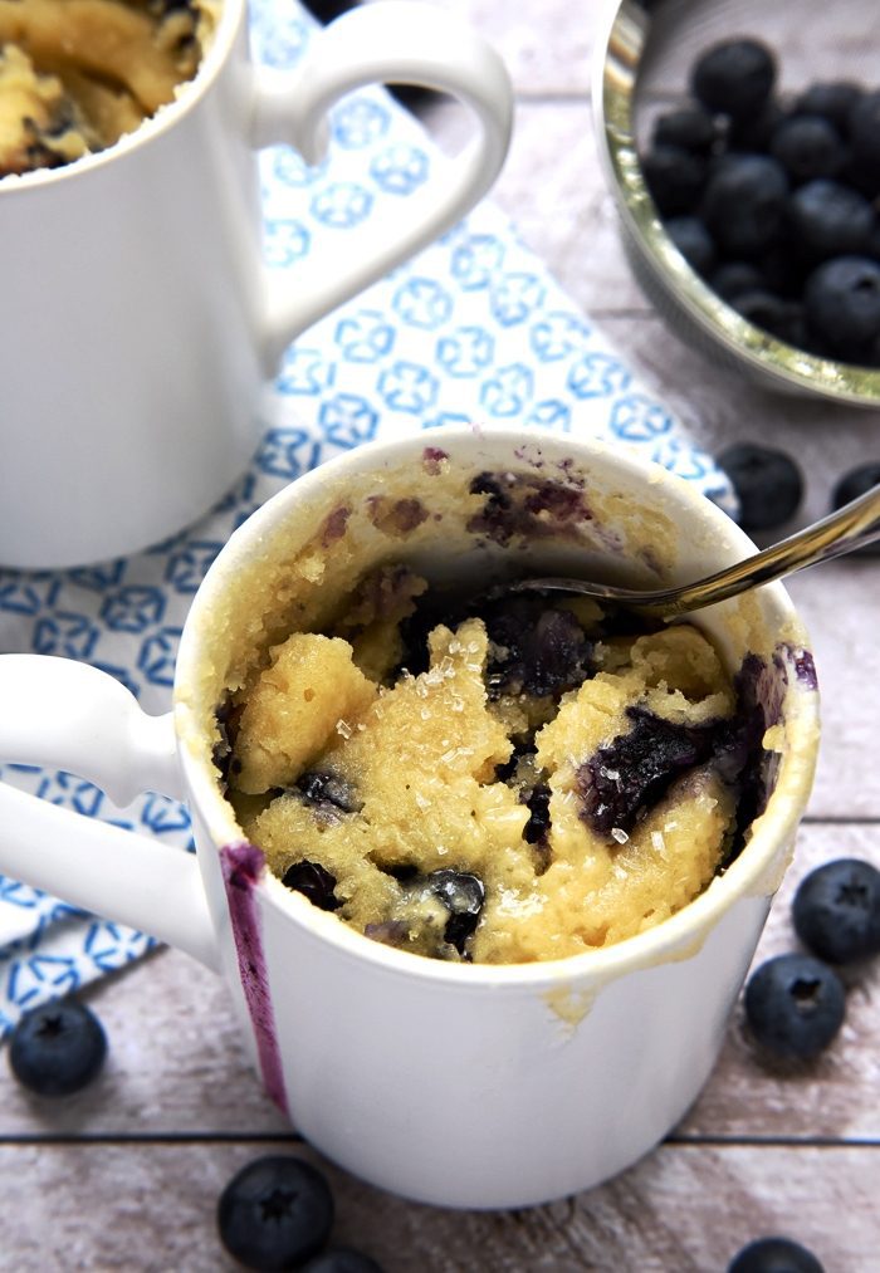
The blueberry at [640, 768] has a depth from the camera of 12 in.
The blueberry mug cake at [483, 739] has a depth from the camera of 12 in.
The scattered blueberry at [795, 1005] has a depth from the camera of 14 in.
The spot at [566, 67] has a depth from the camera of 18 in.
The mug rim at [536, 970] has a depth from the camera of 11 in.
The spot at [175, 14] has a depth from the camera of 14 in.
